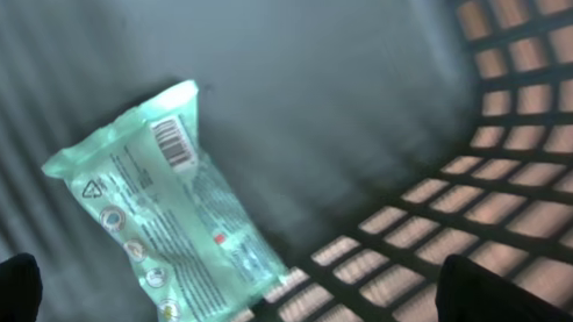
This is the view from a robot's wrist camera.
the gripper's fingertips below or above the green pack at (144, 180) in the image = below
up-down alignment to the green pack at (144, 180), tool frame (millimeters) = down 30
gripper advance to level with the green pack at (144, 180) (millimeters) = 94
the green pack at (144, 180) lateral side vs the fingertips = left
